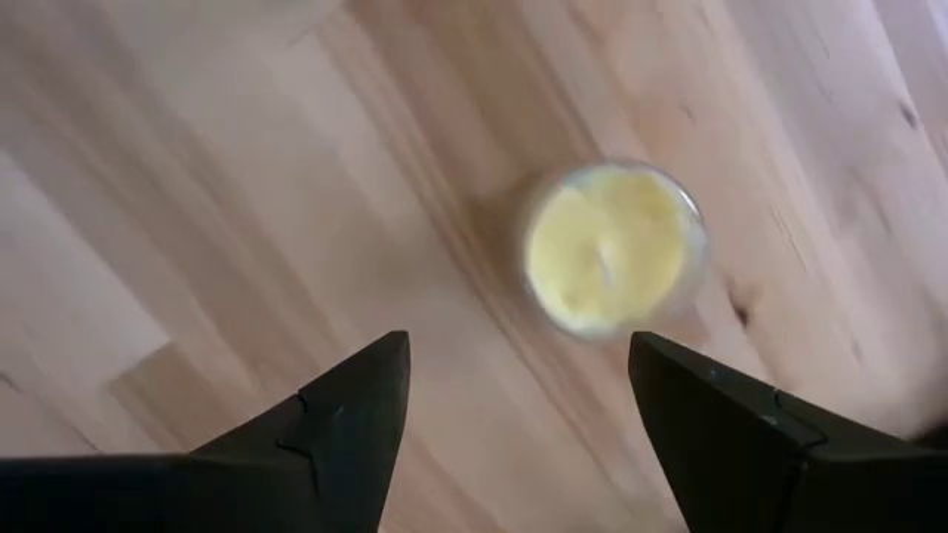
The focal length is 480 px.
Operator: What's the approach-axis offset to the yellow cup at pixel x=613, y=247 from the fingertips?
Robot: Approx. 3.8 centimetres.
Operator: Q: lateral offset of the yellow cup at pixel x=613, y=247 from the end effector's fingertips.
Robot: I'd say 2.7 centimetres right.
